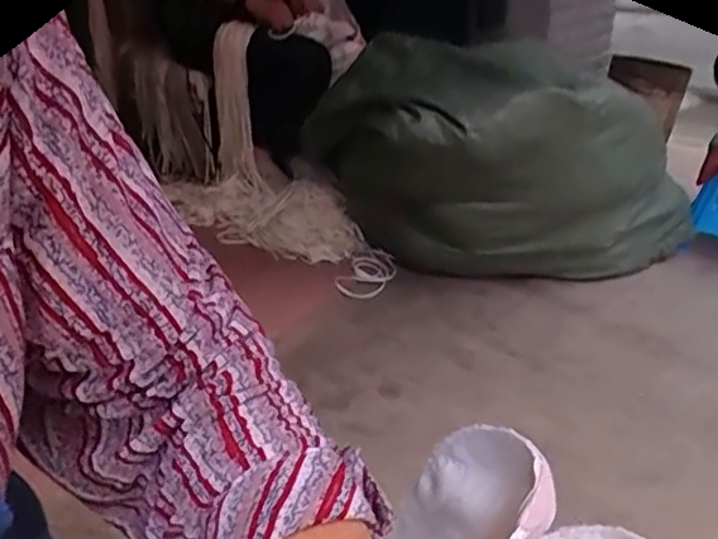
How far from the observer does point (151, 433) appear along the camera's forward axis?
286mm

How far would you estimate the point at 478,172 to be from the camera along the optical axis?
124.6 cm

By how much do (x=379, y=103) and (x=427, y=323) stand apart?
0.45 m

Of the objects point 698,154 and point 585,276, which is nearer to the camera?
point 585,276

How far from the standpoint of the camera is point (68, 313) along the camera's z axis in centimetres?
25.6

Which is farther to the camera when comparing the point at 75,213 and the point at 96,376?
the point at 96,376

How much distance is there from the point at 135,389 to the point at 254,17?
1.79m

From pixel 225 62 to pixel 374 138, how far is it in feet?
2.31

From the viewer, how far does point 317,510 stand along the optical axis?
0.815 feet

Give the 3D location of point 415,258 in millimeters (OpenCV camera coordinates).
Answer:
(125, -24, 1580)

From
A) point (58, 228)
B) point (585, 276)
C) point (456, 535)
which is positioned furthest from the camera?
point (585, 276)

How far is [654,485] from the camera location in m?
0.96

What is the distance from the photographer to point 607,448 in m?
1.01

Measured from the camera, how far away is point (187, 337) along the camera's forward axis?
28.4cm

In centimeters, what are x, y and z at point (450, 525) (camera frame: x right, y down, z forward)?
(5.1, 14.1, 39.2)

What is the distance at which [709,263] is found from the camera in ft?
5.87

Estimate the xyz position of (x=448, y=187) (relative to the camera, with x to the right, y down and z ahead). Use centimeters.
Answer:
(16.5, -15.1, 131.7)

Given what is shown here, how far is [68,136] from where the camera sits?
9.50 inches

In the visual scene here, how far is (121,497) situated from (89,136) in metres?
0.16

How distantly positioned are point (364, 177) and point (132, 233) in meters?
1.27

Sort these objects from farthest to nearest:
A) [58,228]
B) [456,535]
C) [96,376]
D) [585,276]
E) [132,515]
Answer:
[585,276] → [456,535] → [132,515] → [96,376] → [58,228]

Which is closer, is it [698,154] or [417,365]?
[417,365]
